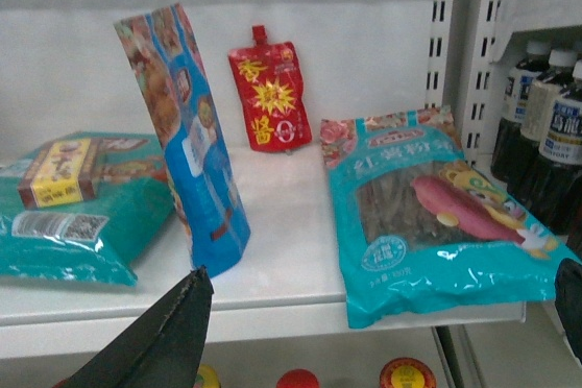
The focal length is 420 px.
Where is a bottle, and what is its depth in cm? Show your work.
Location: (519, 77)
Opposite edges: (491, 172), (539, 41)
Size in the image = √((539 - 491)² + (172 - 41)²) = 140 px
Physical size ≈ 20.2 cm
Distance from the camera = focal length · physical size / size in the image = 420 · 20.2 / 140 = 60.6 cm
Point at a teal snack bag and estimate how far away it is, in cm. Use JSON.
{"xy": [159, 42], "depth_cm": 30.5}
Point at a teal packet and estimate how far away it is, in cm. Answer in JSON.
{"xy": [434, 239], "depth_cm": 36.0}
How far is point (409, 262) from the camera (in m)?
0.345
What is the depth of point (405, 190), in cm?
43.6
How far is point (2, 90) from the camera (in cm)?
57.6
